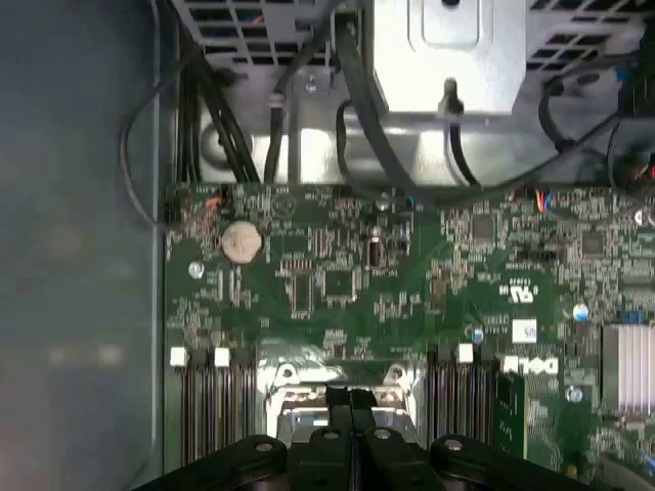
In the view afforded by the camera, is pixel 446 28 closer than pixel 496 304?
Yes

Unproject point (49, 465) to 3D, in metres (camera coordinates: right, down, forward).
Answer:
(-0.084, 0.066, 0.122)

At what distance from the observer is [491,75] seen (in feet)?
0.415

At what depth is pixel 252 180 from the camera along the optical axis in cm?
21.7

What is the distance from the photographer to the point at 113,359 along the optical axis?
0.527ft

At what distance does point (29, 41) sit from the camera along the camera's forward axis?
10.9 centimetres

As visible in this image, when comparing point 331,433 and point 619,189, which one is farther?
point 619,189

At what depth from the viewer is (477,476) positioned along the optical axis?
0.331 feet

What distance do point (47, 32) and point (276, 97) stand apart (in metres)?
0.116

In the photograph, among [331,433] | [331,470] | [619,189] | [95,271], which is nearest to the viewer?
[331,470]

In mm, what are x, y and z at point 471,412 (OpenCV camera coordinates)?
(75, 83, 206)

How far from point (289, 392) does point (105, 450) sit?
0.268ft

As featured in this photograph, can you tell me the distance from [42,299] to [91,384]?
1.74 inches

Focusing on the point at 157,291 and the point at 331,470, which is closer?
the point at 331,470

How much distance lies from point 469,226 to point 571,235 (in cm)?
5.4

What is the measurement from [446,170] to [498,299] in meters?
0.074

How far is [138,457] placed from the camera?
18.3 centimetres

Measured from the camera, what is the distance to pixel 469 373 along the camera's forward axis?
20.6 centimetres

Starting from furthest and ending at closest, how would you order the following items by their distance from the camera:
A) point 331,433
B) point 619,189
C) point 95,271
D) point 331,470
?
point 619,189
point 95,271
point 331,433
point 331,470

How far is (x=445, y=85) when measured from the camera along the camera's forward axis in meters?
0.127

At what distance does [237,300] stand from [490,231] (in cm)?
13.5

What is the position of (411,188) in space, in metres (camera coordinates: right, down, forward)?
(0.036, -0.026, 0.170)

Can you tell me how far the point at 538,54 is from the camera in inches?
7.80
